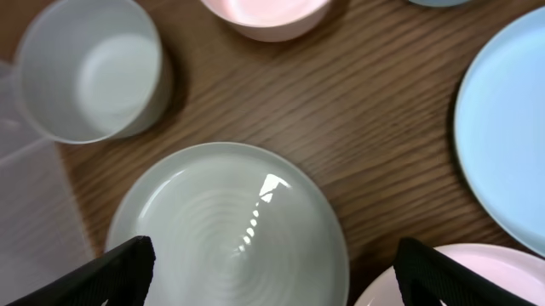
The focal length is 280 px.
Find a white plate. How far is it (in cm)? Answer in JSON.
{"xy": [233, 213], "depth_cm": 22.6}
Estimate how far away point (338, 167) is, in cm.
21.9
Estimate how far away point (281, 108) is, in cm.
23.0
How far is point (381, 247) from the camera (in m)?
0.208
